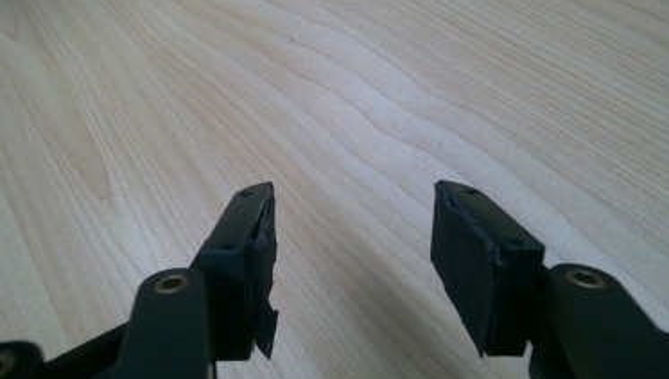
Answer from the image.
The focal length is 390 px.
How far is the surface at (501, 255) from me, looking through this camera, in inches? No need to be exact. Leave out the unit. 3
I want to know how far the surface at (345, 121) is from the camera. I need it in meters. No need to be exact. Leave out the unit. 0.17
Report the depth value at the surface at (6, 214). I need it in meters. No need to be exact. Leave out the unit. 0.17
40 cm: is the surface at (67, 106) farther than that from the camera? No
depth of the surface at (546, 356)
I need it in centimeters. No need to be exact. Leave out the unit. 7
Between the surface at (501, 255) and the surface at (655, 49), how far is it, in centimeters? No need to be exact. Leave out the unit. 16
